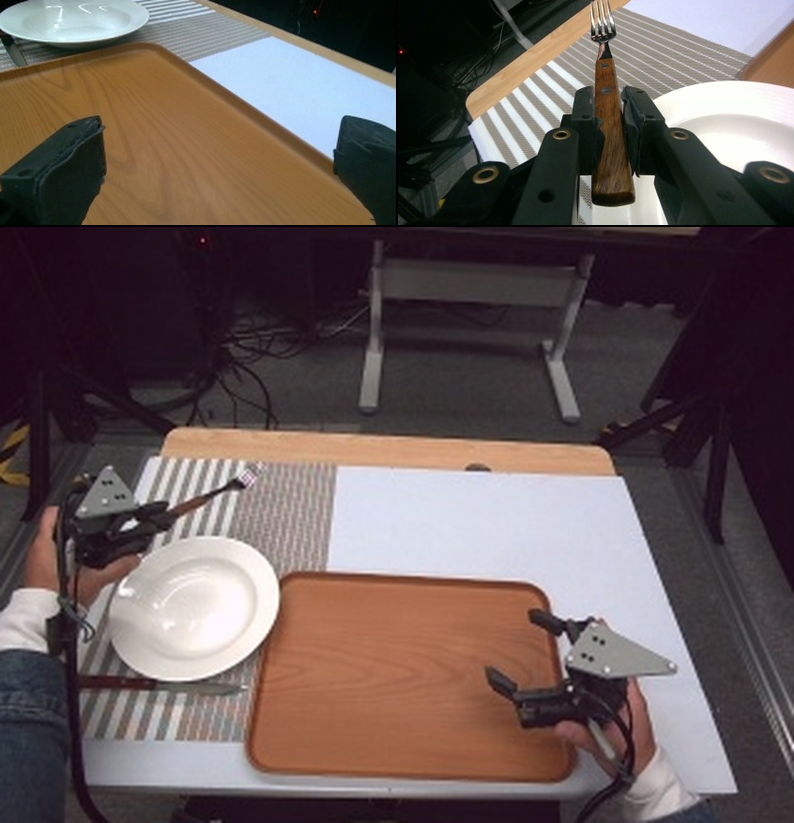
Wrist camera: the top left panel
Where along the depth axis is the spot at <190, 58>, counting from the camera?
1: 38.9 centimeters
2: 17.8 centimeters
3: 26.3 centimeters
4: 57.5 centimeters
1
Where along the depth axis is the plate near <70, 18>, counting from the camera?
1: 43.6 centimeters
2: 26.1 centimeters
1
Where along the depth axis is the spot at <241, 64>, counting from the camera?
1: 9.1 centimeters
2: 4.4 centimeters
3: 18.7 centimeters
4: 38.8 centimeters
4
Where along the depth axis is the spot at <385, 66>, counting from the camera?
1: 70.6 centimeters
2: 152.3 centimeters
2
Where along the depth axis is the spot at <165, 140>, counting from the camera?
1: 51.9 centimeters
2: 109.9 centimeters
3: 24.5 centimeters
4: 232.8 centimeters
3
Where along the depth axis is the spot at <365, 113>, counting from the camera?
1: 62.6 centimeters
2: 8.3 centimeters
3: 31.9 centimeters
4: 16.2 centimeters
3
